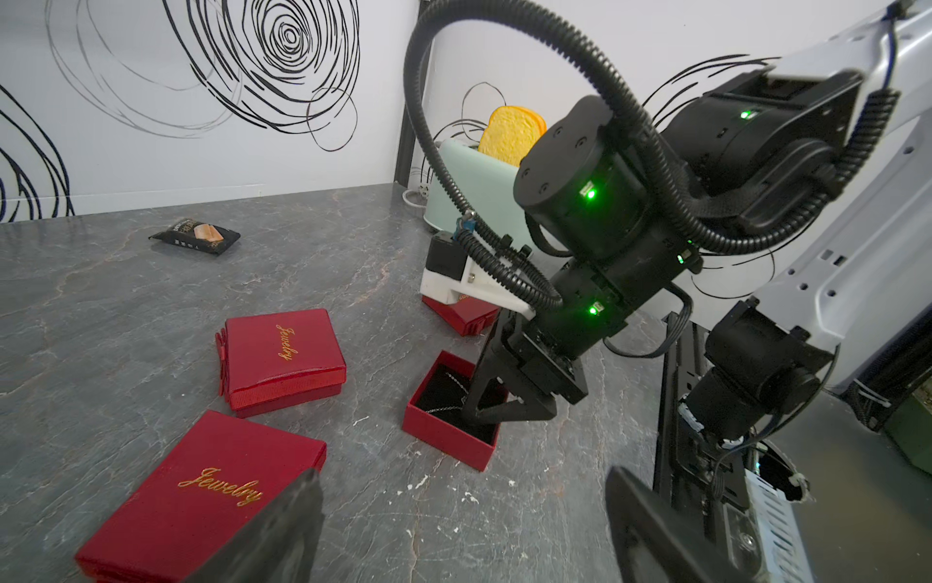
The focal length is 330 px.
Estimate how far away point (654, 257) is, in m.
0.19
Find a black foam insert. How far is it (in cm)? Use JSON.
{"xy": [448, 385], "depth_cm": 32.1}
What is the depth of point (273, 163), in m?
0.62
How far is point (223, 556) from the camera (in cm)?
6.3
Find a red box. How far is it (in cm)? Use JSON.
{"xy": [283, 365], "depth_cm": 27.0}
